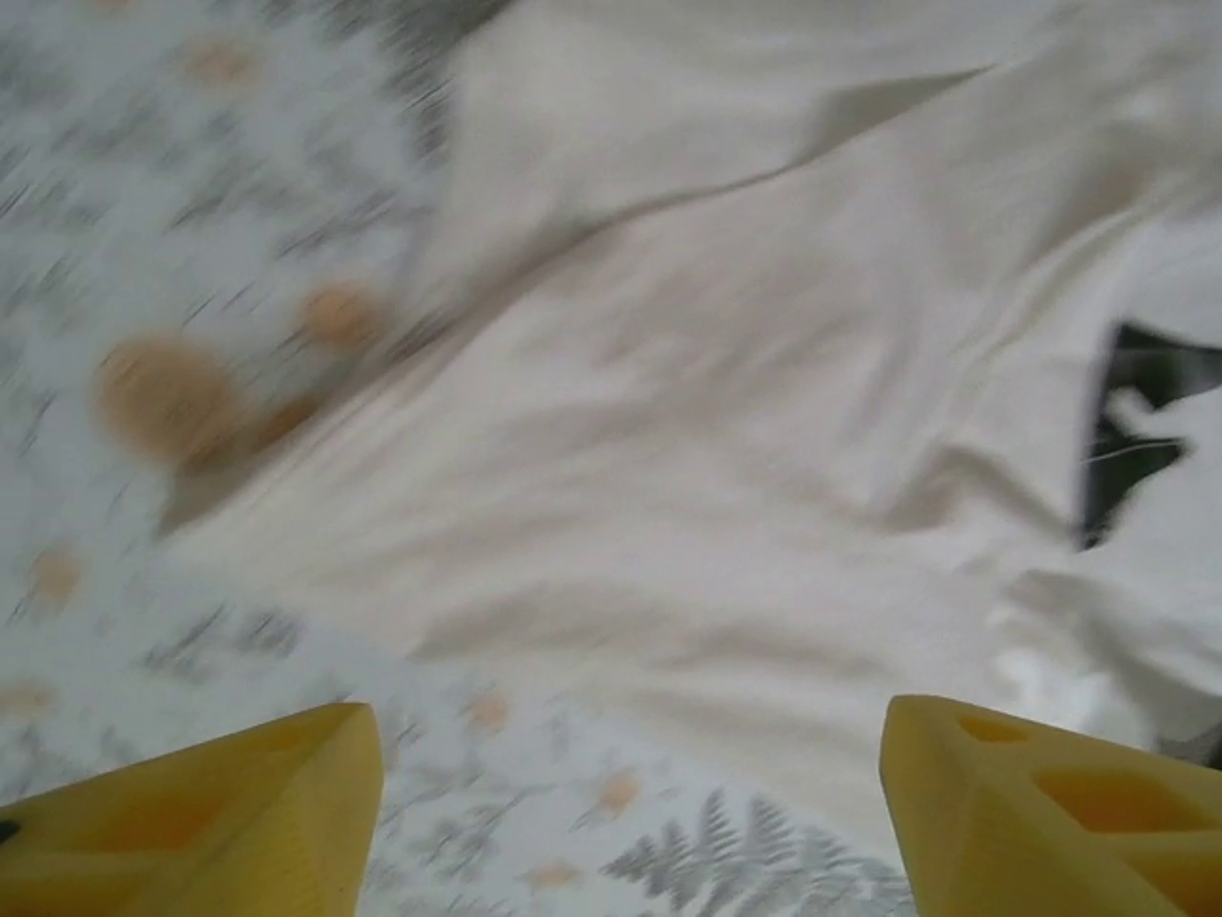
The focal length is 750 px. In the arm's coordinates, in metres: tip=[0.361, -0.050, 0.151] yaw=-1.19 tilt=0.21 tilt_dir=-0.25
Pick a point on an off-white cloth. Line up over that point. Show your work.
Off-white cloth: at (787, 262)
Where the gripper would land: (571, 446)
Error right in the picture ≈ 0.064 m
Error up in the picture ≈ 0.053 m
Picture right, in the arm's axes = (cos(yaw), sin(yaw)) = (cos(-1.19), sin(-1.19)) = (0.372, -0.928)
Picture up, in the arm's axes = (-sin(yaw), cos(yaw)) = (0.928, 0.372)
Move = error right × picture right + error up × picture up = 0.064 × (0.372, -0.928) + 0.053 × (0.928, 0.372) = (0.073, -0.040) m
New position = tip + move = (0.361, -0.050) + (0.073, -0.040) = (0.434, -0.090) m
Length of the move = √(0.073² + (-0.040)²) = 0.083 m
Already lined up (within 0.02 m)? 0.083 ≥ 0.02, so no
